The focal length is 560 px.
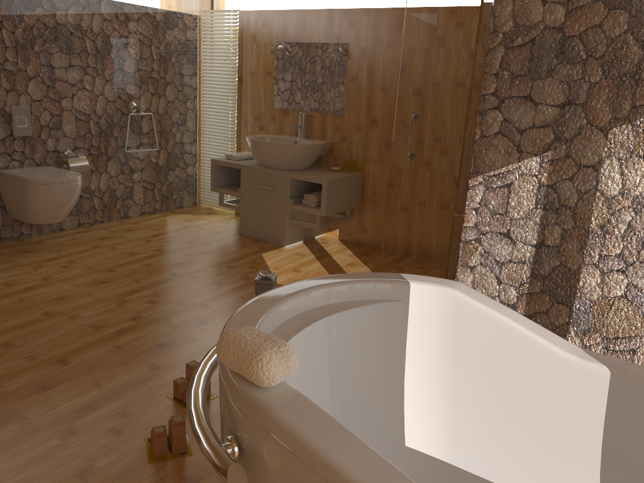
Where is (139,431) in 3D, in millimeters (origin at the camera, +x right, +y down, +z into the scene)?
(-644, 671, 1967)

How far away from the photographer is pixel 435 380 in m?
1.62

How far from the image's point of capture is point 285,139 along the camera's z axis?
4467 mm

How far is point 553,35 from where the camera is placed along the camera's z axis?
87.4 inches

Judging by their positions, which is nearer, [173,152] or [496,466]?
[496,466]

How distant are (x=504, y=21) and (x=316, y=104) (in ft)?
7.36

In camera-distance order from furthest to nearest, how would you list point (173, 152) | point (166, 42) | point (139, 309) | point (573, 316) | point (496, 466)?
point (173, 152)
point (166, 42)
point (139, 309)
point (573, 316)
point (496, 466)

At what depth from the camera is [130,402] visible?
2137mm

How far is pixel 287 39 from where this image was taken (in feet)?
14.6

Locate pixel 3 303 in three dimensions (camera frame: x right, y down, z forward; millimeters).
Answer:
(-1675, 326, 2933)

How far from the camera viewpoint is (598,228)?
2265mm

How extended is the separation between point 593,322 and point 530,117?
0.90 meters

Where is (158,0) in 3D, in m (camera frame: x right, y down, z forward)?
(-1.33, -1.96, 4.53)

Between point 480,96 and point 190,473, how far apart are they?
1882 millimetres

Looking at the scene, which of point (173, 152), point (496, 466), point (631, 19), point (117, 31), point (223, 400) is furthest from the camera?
point (173, 152)

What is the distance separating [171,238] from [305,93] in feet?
5.09

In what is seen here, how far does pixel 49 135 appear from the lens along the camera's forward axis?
4.02 meters

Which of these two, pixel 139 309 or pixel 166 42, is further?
pixel 166 42

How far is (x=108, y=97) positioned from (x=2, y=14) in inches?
35.7

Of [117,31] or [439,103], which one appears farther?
[117,31]

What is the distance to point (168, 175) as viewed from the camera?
196 inches

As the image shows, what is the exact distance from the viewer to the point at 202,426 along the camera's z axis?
1.07 metres

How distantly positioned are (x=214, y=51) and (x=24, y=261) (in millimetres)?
2448
